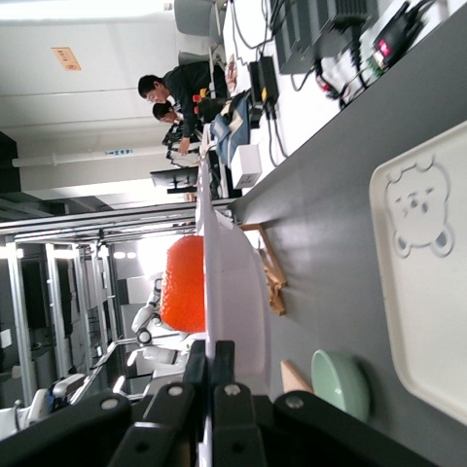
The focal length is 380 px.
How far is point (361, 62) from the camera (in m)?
0.473
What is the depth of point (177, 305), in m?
0.210
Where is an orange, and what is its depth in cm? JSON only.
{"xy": [183, 277], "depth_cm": 20.9}
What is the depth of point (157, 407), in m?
0.110
